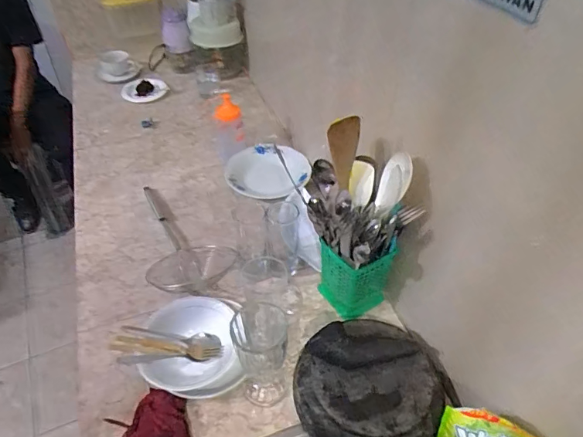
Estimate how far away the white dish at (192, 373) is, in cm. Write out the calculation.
Endpoints: (136, 366), (241, 366)
Real span ≈ 17.6 cm
Apparent span = 241 - 136 = 105 px
Focal length ≈ 440 px
Distance = focal length * real span / apparent span = 440 * 17.6 / 105 = 73.8 cm
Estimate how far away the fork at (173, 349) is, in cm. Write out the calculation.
Endpoints: (112, 349), (222, 346)
Real span ≈ 18.3 cm
Apparent span = sqrt((222 - 112)^2 + (349 - 346)^2) = 110 px
Distance = focal length * real span / apparent span = 440 * 18.3 / 110 = 73.2 cm
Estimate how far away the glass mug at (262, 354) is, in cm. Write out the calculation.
Endpoints: (259, 302), (259, 405)
Real span ≈ 15.9 cm
Apparent span = 405 - 302 = 103 px
Distance = focal length * real span / apparent span = 440 * 15.9 / 103 = 67.9 cm
